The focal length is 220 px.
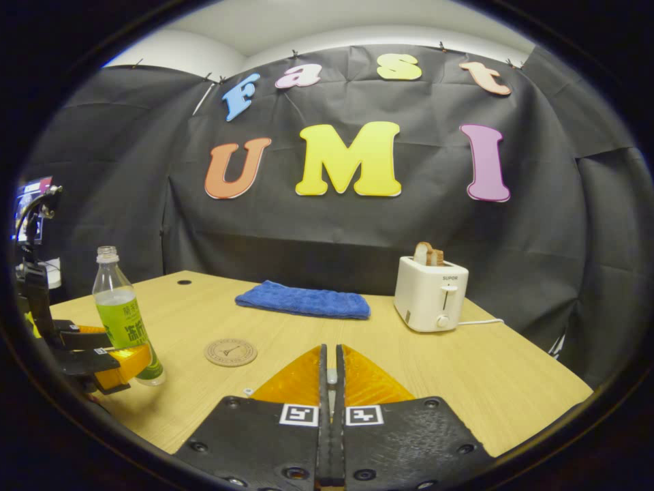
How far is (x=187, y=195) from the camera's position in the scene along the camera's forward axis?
2.737ft

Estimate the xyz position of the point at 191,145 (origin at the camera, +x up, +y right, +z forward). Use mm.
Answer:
(599, -717, 860)

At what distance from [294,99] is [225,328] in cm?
96.1

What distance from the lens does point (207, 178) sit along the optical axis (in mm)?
829

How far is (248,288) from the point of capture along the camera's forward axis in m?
0.682

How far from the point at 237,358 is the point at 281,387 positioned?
0.272 meters

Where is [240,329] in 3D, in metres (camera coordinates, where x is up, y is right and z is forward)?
(-0.200, -0.185, 0.401)

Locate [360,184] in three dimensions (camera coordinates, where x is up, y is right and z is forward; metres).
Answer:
(0.220, 0.106, 0.658)

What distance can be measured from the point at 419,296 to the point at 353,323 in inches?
6.71

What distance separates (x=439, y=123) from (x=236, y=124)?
86.5cm

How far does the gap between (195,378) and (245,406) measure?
0.261 m

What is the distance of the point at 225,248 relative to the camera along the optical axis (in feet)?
2.615

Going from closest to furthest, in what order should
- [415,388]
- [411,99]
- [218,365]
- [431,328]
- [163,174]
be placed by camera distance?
[415,388] < [218,365] < [431,328] < [411,99] < [163,174]

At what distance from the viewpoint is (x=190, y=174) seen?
841mm

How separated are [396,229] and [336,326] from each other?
36.5 centimetres

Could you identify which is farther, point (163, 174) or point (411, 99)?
point (163, 174)

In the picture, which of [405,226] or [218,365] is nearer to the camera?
[218,365]

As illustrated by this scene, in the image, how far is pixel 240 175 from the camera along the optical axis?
781mm

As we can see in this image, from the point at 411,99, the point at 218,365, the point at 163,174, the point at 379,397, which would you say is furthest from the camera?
the point at 163,174

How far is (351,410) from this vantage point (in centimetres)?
6.4

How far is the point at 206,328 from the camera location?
14.93 inches

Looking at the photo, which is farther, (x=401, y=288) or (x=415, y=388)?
(x=401, y=288)

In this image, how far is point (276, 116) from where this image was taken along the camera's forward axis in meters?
0.745
